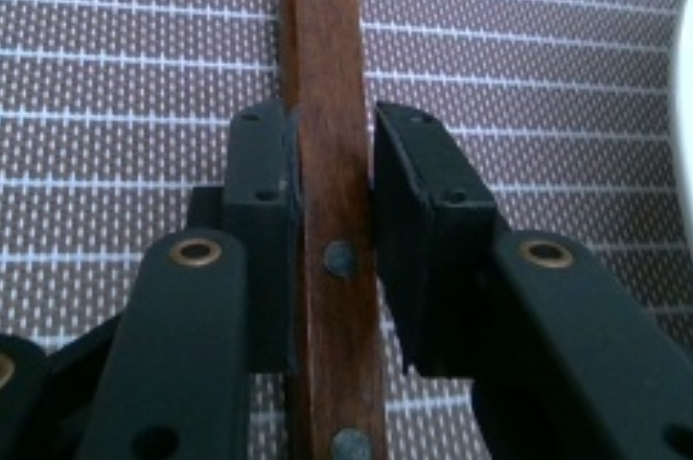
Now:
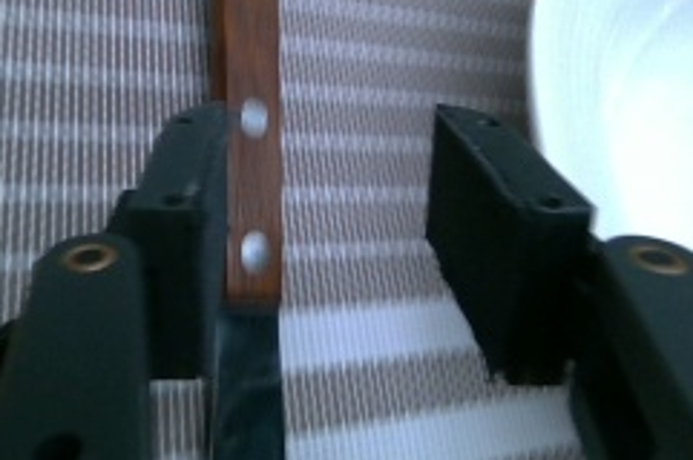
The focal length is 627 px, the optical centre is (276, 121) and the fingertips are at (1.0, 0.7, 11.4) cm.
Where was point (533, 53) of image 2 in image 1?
[680, 117]
